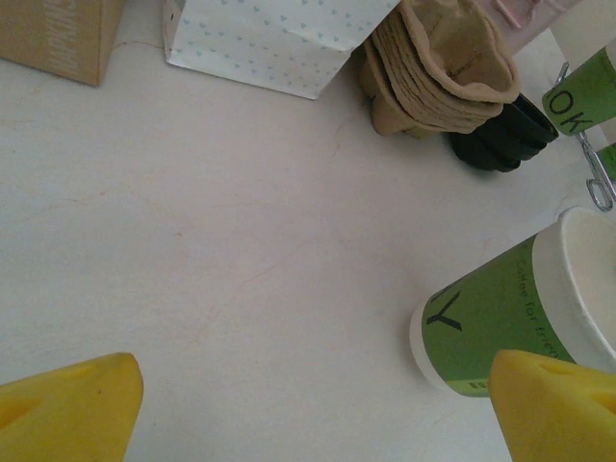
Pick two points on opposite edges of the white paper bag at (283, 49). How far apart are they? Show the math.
Physical size ≈ 12.0 cm
Opposite edges: (165, 49), (352, 49)
Size in the image = 352 − 165 = 187 px
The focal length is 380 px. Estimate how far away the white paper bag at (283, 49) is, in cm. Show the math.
Depth = focal length × physical size ÷ size in the image = 380 × 12.0 ÷ 187 = 24.4 cm
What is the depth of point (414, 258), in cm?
28.7
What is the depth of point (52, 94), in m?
0.201
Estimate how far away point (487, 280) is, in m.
0.197
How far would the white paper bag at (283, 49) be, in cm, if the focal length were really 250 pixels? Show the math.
Depth = focal length × physical size ÷ size in the image = 250 × 12.0 ÷ 187 = 16.0 cm
